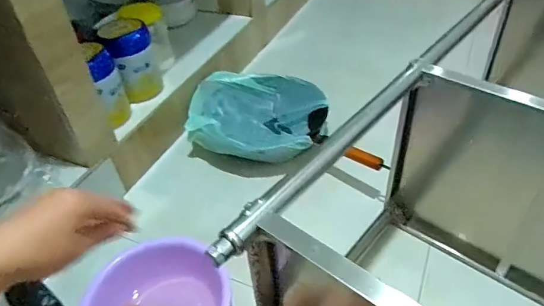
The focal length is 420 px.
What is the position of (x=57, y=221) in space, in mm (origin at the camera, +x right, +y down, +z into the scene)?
(-156, 50, 305)

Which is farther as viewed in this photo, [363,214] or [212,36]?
[212,36]

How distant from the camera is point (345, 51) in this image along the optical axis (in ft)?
6.118

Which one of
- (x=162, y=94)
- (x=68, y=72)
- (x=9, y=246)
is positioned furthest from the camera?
(x=162, y=94)

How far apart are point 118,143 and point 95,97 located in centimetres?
13.8

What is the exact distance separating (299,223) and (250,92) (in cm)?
46.8

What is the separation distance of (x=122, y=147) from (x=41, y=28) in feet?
1.205

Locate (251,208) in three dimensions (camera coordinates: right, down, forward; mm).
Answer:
(-24, 63, 477)

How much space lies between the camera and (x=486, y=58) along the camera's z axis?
116.7 centimetres

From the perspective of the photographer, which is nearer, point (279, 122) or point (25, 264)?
point (25, 264)

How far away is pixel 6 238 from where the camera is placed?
273 millimetres

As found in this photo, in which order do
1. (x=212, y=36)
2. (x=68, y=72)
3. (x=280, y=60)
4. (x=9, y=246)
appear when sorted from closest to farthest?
(x=9, y=246)
(x=68, y=72)
(x=212, y=36)
(x=280, y=60)

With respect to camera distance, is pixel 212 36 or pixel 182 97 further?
pixel 212 36

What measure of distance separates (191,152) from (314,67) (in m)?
0.822

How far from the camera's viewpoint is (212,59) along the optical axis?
1.304m

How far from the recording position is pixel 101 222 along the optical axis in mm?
351

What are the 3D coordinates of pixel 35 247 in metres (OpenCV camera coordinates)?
(-0.166, 0.066, 0.294)

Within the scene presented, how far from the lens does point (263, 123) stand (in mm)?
1255

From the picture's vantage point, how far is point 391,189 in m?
0.904

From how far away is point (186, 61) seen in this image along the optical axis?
4.179ft

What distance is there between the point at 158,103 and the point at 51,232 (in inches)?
35.05

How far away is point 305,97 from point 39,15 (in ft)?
2.488

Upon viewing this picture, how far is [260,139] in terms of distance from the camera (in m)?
1.211
